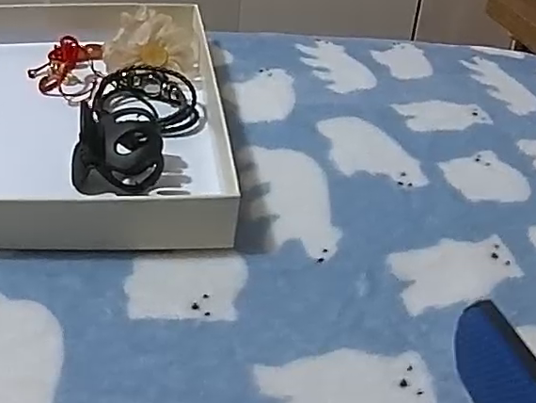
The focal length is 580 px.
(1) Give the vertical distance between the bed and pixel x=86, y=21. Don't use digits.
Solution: two centimetres
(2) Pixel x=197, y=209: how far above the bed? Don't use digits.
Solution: three centimetres
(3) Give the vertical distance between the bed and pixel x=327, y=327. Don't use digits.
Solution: zero centimetres
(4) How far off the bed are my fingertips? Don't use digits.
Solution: ten centimetres
